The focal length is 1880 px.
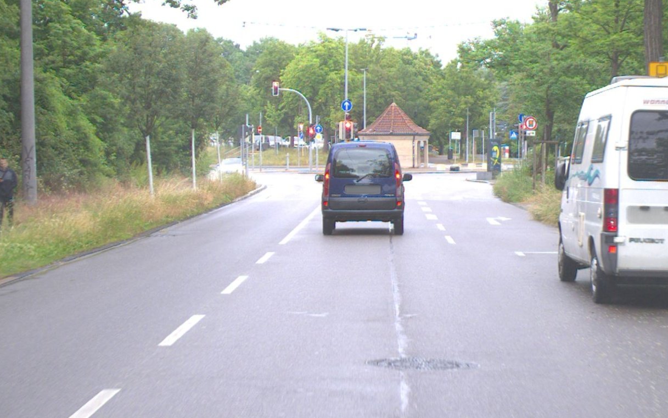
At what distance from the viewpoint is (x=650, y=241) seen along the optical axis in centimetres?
1979

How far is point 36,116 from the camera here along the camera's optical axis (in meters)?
63.9

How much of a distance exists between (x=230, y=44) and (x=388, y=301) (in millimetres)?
37201

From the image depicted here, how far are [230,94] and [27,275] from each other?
102 feet

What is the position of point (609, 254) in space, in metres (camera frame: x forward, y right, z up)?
(21.01, 3.09, -0.51)

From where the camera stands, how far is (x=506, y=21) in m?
66.5

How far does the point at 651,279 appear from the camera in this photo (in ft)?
65.8

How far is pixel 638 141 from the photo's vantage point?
1978 centimetres

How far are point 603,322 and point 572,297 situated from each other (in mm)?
3195

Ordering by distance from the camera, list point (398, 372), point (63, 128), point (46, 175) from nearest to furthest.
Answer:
point (398, 372), point (46, 175), point (63, 128)

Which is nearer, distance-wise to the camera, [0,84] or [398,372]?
[398,372]

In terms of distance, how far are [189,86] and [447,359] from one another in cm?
3278

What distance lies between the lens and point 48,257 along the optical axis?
96.9ft

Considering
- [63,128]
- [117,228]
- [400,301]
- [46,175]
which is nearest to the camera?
[400,301]

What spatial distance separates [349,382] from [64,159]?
5297 centimetres

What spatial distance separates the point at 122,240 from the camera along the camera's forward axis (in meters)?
35.0

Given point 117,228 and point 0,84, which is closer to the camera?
point 117,228

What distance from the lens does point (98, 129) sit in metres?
68.3

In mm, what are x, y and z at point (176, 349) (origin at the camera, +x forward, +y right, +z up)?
(15370, -1281, -1129)

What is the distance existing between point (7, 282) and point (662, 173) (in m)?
9.20

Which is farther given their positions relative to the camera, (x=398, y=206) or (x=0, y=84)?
(x=0, y=84)

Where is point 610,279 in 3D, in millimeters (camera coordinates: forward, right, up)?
(20599, 3034, -772)

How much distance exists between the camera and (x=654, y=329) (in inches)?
689
